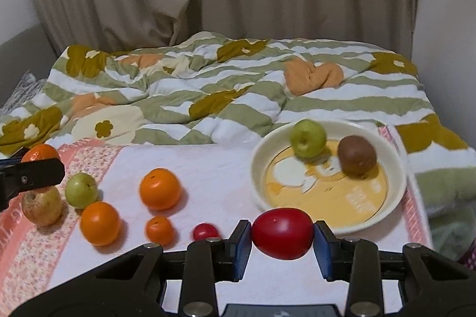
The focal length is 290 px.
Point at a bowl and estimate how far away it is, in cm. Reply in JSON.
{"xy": [391, 207], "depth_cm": 29.3}
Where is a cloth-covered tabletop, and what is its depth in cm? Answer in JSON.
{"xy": [219, 169], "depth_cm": 40.3}
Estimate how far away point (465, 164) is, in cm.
49.9
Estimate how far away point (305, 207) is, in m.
0.340
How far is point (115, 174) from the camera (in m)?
0.406
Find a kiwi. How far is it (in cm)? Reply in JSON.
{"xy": [357, 156], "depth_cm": 35.2}
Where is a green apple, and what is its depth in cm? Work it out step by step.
Position in the image: (308, 138)
Opposite edges: (299, 121), (317, 156)
Span in the image = √((317 − 299)² + (156 − 121)²) = 39 px
Actual span ≈ 5.2 cm
Depth = focal length × actual span / span in the image = 290 × 5.2 / 39 = 38.7 cm
